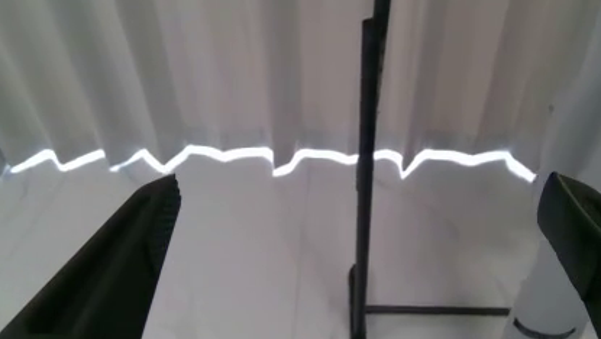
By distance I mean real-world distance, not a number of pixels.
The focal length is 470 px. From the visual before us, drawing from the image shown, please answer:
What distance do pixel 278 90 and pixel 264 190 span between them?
12.53 inches

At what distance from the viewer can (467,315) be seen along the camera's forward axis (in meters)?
1.11

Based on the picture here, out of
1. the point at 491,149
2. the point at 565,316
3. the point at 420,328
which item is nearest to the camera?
the point at 565,316

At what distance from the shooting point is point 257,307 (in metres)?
1.16

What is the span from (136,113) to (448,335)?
3.801 feet

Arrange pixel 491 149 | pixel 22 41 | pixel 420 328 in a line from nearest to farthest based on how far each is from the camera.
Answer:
1. pixel 420 328
2. pixel 22 41
3. pixel 491 149

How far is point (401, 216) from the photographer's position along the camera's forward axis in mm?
1401

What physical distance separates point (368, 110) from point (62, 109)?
1233 millimetres

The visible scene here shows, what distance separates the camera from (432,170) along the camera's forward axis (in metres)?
1.59

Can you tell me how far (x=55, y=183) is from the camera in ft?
5.16

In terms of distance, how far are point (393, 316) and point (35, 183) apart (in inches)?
48.39

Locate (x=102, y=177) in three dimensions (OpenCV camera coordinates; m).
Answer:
(-0.656, 0.029, 1.589)

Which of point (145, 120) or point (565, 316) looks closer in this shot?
point (565, 316)

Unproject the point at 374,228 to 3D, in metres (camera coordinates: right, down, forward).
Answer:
(0.218, 0.174, 1.363)

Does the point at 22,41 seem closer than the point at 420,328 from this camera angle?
No

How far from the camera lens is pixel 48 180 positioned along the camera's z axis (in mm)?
1587

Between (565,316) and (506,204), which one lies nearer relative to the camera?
(565,316)

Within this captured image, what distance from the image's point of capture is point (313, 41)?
4.683ft

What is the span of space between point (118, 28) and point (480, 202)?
3.896 ft

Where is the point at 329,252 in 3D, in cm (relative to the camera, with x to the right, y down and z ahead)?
(8.3, 23.4, 129.6)

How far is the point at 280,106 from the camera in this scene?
4.989 ft

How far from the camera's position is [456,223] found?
1.36 metres

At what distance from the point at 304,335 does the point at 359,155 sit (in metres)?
0.59
